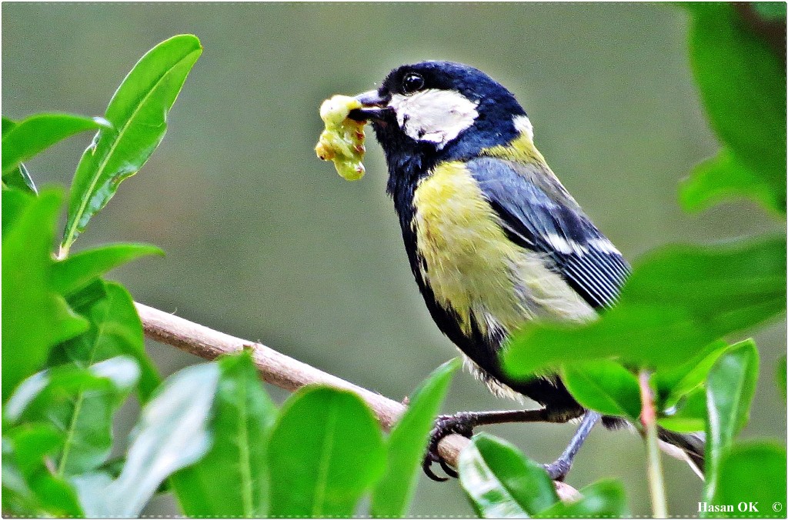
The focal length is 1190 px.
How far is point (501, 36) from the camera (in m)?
0.29
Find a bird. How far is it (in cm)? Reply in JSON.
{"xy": [493, 237], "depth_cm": 22.3}
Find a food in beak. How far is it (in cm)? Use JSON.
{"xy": [342, 137], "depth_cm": 24.4}
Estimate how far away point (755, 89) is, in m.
0.12
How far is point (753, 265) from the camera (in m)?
0.12
